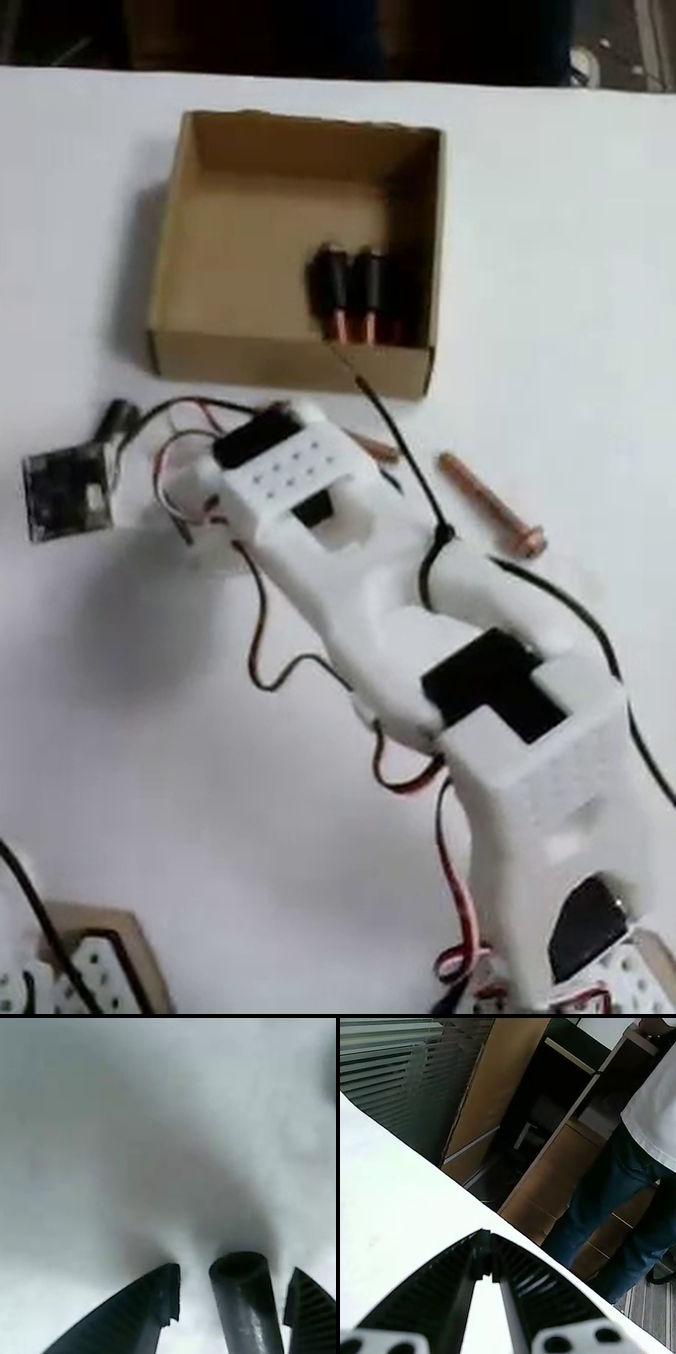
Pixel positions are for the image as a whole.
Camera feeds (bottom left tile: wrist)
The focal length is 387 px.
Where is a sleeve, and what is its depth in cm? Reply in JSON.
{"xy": [247, 1313], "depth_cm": 11.2}
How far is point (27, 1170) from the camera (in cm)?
9.8
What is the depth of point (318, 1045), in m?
0.109
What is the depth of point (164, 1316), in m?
0.114
